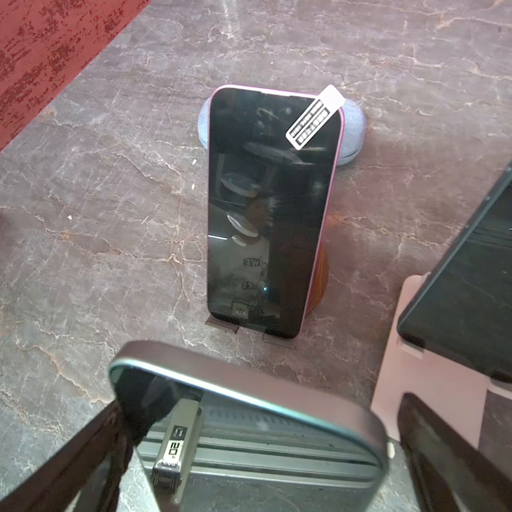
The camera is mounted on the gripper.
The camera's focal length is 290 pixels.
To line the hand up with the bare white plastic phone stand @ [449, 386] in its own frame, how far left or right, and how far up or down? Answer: right 13.3 centimetres, then down 8.3 centimetres
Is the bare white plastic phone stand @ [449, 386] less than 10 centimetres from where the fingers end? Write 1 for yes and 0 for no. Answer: 0
